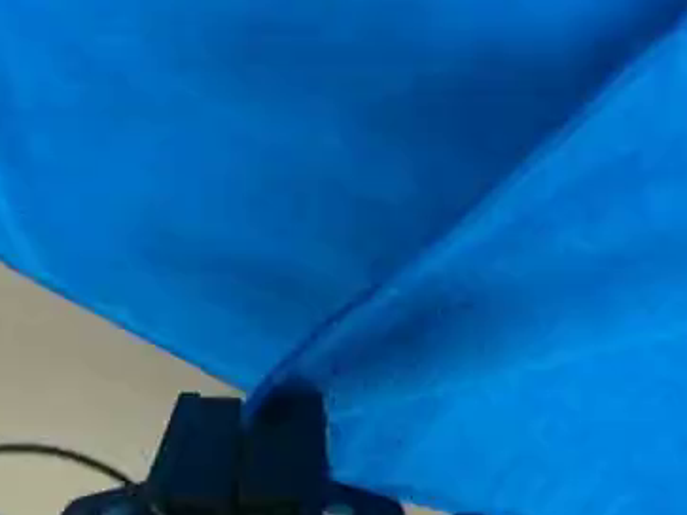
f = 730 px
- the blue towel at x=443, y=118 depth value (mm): 255
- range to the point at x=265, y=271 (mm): 293
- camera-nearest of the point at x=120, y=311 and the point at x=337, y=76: point at x=337, y=76
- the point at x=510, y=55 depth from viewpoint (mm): 243
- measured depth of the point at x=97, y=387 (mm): 339
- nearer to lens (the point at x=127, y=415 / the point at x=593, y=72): point at x=593, y=72
